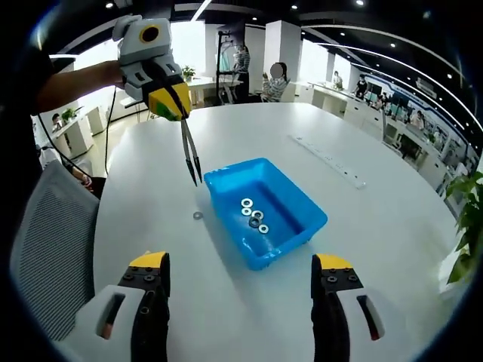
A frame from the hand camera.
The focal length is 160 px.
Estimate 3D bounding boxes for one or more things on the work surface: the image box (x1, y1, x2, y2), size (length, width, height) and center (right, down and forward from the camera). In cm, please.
1. blue plastic bin: [205, 158, 328, 270], [17.3, 12.7, 5.3], [2.9, 4.0, 23.8] cm

